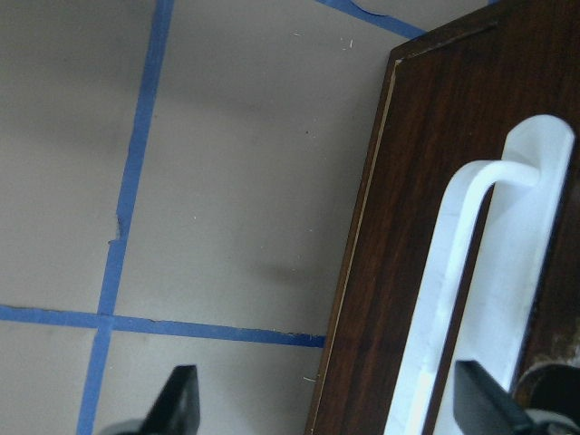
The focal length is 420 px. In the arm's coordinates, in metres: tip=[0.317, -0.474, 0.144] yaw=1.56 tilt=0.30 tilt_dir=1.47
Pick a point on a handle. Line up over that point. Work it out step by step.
Handle: pixel (528, 176)
Going straight down, the gripper lands at: (249, 277)
Gap right in the picture ≈ 0.073 m
Gap up in the picture ≈ 0.073 m
Picture right, in the arm's axes = (cos(yaw), sin(yaw)) = (cos(1.56), sin(1.56)) = (0.011, 1.000)
Picture up, in the arm's axes = (-sin(yaw), cos(yaw)) = (-1.000, 0.011)
Move = gap right * picture right + gap up * picture up = 0.073 * (0.011, 1.000) + 0.073 * (-1.000, 0.011) = (-0.072, 0.074) m
New position = tip + move = (0.317, -0.474) + (-0.072, 0.074) = (0.245, -0.400) m
Length of the move = sqrt((-0.072)^2 + 0.074^2) = 0.103 m
Lined up to begin with (within 0.02 m)? 0.103 >= 0.02, so no
